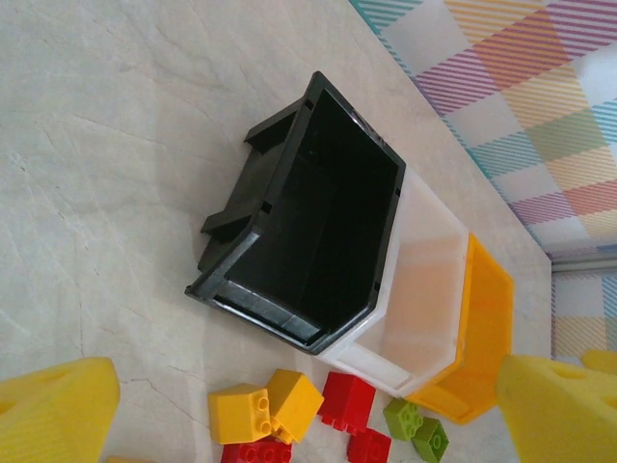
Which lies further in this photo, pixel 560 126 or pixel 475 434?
pixel 560 126

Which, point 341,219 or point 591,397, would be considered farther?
point 341,219

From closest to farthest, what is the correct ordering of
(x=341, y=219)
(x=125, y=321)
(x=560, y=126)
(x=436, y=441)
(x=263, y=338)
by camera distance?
(x=125, y=321), (x=263, y=338), (x=341, y=219), (x=436, y=441), (x=560, y=126)

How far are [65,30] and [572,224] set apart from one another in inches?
34.25

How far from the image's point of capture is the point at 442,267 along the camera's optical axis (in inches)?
15.48

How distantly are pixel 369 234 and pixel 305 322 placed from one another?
0.09 m

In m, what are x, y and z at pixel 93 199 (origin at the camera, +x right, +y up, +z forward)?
(-0.133, 0.021, 0.237)

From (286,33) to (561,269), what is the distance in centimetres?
82.4

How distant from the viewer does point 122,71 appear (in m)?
0.26

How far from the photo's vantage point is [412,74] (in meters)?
0.56

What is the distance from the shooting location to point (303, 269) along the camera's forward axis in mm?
340

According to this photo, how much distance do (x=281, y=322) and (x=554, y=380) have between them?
0.707 ft

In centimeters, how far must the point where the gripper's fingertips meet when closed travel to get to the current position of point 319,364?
26.1

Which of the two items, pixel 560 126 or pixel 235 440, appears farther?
pixel 560 126

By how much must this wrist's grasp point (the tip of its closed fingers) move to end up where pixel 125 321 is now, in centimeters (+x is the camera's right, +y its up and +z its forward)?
(-11.3, -2.1, 14.6)

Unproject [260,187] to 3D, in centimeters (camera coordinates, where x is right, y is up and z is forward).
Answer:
(-2.8, 3.0, 25.6)

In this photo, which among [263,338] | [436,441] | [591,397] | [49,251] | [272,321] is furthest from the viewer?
[436,441]

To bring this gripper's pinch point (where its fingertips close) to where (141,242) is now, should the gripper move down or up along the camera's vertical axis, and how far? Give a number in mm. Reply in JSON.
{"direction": "up", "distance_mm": 29}

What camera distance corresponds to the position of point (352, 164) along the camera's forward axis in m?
0.35

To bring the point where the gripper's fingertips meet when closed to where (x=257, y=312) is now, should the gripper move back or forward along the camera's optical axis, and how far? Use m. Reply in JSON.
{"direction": "forward", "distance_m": 0.172}

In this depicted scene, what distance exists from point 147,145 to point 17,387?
220 millimetres

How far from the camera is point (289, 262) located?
13.05 inches

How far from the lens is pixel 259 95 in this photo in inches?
13.51

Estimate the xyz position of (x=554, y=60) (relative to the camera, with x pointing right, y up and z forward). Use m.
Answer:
(0.328, 0.225, 0.488)

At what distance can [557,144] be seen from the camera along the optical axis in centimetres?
59.6

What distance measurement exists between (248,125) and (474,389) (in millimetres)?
375

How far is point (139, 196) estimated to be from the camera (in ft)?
0.84
